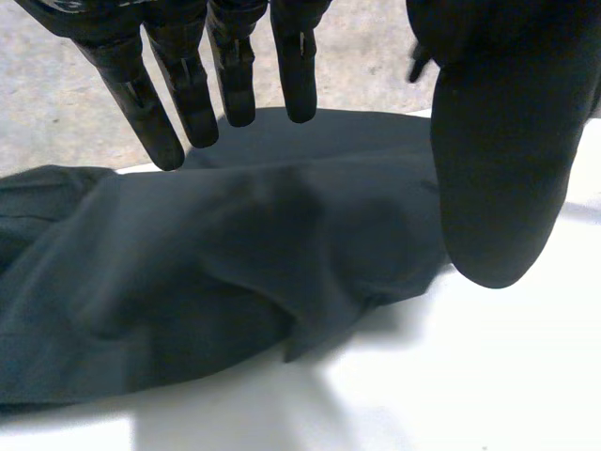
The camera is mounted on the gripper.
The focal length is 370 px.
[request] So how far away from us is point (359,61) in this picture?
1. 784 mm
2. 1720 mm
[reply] 1
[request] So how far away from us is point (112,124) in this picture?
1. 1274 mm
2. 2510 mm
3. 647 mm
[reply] 3
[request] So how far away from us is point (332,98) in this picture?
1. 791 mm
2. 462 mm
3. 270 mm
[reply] 1
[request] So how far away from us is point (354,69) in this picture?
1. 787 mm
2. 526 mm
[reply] 1
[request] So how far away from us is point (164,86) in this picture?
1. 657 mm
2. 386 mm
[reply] 1
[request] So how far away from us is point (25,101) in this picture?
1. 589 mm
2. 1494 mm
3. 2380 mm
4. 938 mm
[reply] 1
